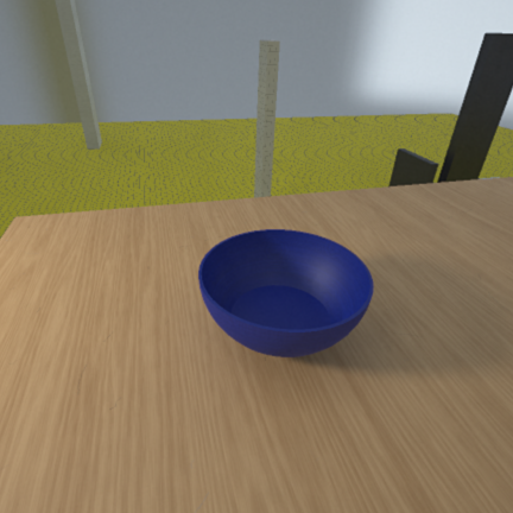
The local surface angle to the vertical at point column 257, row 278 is 41 degrees.
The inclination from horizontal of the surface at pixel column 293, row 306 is 0 degrees.
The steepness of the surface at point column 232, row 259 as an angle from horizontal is 70 degrees.
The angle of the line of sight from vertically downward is 57 degrees.
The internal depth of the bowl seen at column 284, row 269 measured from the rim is 4.4 cm.
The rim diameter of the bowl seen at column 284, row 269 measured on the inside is 12.1 cm.
